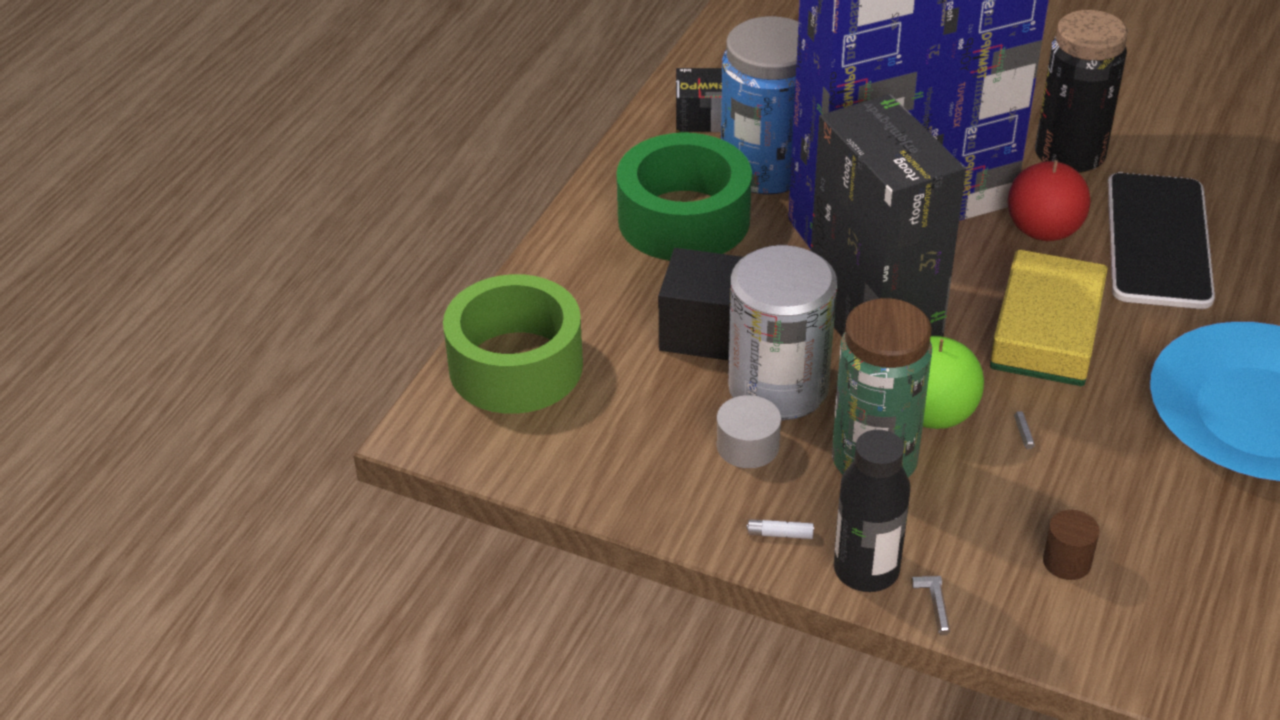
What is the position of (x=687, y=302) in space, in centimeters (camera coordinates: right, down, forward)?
(3.5, -4.2, 131.8)

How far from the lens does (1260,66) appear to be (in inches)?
63.84

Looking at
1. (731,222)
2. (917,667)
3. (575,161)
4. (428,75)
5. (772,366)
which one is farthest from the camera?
(428,75)

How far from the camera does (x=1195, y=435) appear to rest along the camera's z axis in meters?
1.267

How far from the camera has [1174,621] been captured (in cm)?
116.3

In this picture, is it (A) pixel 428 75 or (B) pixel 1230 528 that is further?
(A) pixel 428 75

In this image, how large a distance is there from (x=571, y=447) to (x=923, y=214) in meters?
0.298

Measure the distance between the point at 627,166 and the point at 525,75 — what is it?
163.8cm

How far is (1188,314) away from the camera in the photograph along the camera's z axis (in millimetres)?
1379

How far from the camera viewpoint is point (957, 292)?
4.600ft

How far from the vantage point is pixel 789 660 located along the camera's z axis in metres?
2.137

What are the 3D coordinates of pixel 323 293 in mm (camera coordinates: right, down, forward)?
(-466, -98, 2639)

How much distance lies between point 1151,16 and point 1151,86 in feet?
0.383

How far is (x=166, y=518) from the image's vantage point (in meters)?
2.320

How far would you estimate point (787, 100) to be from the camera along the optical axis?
142.6cm

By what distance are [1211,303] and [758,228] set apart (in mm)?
359
